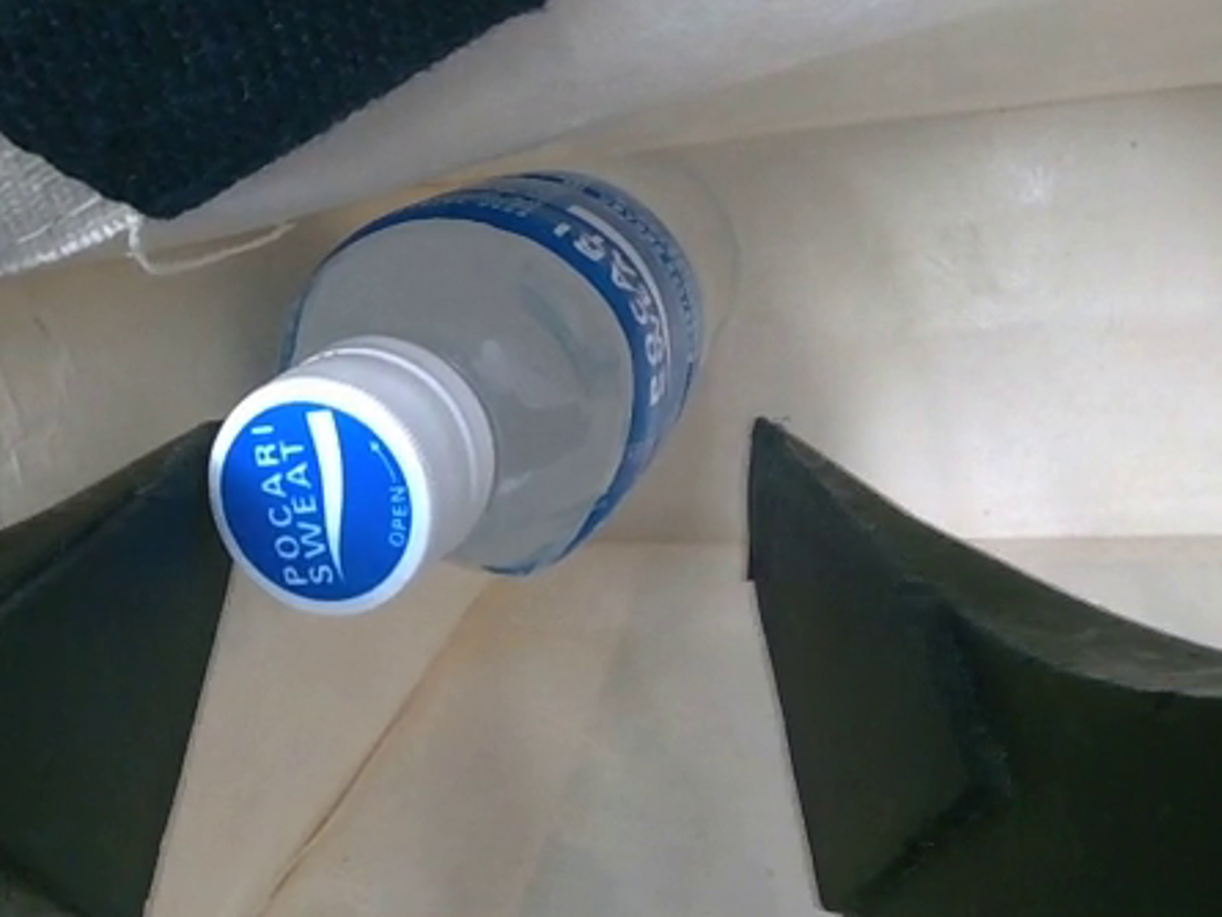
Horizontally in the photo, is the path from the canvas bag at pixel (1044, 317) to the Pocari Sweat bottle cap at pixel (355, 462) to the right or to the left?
Left
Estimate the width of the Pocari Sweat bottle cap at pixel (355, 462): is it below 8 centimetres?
Yes
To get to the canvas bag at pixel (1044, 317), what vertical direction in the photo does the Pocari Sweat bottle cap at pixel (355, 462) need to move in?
Up
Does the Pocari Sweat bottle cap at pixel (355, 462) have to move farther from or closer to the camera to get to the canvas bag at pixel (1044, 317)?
Farther
